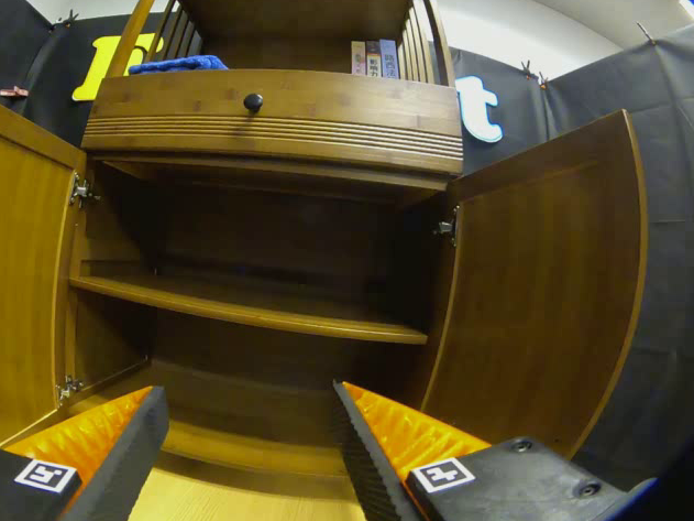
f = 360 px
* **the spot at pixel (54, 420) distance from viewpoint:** 37.4 cm.
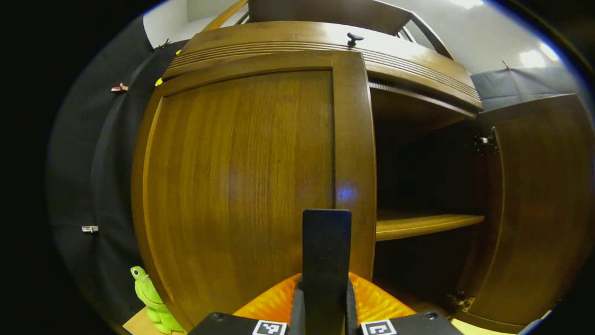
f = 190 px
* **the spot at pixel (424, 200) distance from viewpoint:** 39.8 cm.
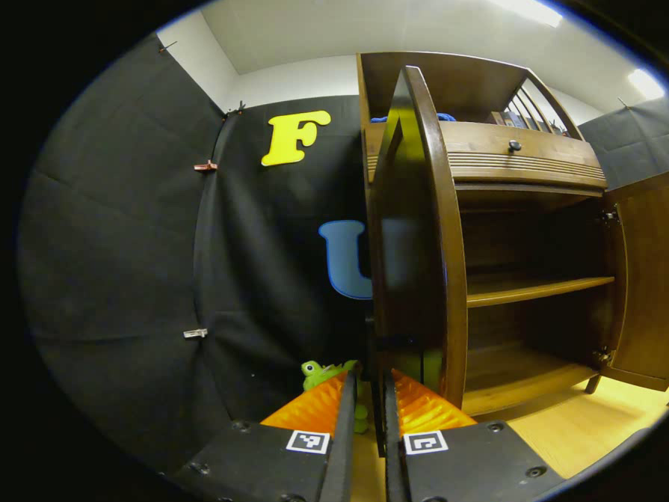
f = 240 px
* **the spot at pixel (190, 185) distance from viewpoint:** 78.0 cm.
